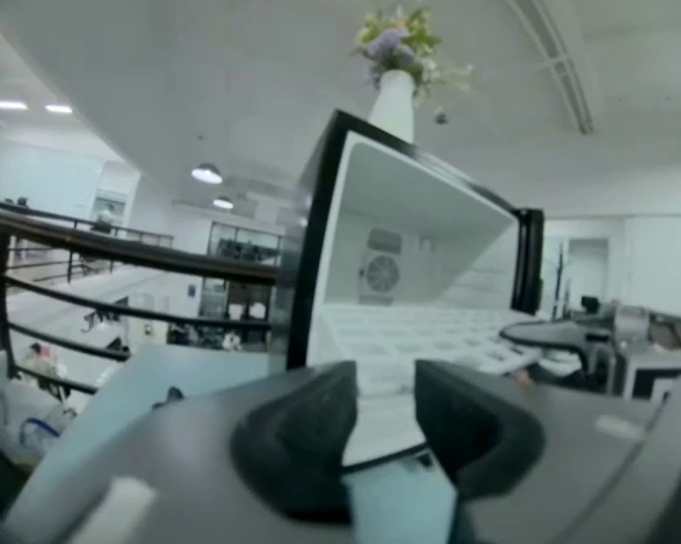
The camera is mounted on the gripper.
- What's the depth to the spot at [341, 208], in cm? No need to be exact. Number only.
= 42
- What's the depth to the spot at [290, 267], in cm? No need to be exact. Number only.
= 25
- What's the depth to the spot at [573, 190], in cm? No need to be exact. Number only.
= 181
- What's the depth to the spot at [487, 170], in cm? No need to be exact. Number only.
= 281
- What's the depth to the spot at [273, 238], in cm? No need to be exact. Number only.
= 539
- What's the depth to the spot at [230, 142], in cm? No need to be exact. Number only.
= 352
